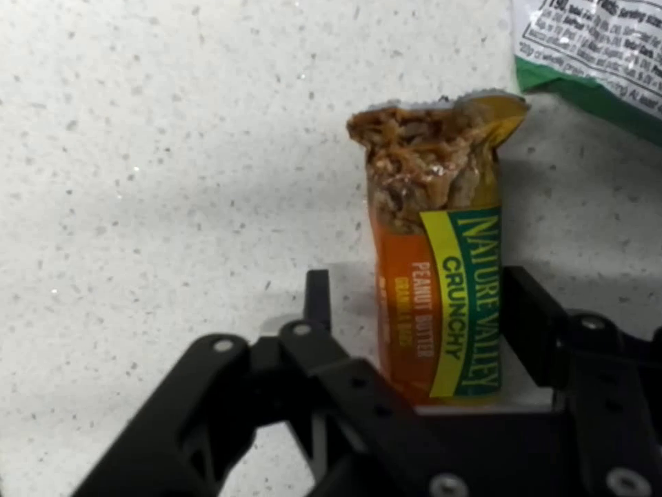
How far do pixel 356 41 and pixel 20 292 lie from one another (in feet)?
0.500

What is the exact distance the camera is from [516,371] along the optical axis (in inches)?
7.66

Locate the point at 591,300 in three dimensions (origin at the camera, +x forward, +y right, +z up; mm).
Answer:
(184, 94, -19)

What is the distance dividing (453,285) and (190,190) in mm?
94

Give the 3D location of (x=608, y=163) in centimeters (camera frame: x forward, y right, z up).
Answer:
(16.8, 9.2, 2.8)

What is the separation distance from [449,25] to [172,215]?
4.36 inches

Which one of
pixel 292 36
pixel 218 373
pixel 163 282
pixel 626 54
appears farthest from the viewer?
pixel 163 282

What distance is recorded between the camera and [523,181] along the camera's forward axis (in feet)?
0.558

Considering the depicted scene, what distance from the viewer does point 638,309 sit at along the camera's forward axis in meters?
0.185

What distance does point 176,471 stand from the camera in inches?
3.18

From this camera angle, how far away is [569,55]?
5.56 inches

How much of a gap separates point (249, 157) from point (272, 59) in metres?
0.032

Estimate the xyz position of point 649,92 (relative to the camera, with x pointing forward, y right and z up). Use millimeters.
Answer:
(138, 86, 42)

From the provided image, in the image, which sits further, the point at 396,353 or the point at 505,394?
the point at 505,394

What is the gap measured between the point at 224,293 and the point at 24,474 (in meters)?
0.128

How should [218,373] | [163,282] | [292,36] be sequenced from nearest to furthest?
1. [218,373]
2. [292,36]
3. [163,282]

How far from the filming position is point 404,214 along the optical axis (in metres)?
0.150

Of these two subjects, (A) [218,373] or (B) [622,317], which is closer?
(A) [218,373]

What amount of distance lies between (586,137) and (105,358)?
19.2 cm

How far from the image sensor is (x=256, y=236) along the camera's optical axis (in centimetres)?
17.9

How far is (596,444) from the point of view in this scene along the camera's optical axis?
0.255ft

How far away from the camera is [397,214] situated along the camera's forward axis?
15.1cm

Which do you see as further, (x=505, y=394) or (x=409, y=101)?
(x=505, y=394)
